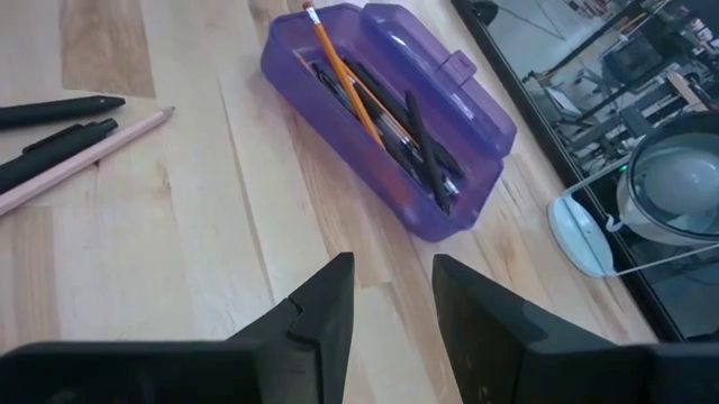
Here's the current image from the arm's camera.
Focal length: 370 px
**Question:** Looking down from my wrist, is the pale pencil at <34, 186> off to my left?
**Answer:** Yes.

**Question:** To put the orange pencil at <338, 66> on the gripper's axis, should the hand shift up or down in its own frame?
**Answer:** Up.

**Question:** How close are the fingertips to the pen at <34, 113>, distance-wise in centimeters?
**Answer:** 20.0 cm.

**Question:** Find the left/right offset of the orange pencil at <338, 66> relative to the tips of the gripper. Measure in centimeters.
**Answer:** Left by 2.9 cm.

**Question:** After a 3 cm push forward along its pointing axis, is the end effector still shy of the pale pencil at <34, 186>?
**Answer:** Yes.

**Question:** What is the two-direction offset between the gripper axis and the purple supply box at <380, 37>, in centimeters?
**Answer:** Right by 0.8 cm and up by 8.5 cm.

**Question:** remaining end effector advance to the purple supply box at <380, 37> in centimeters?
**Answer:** 30.1 cm.

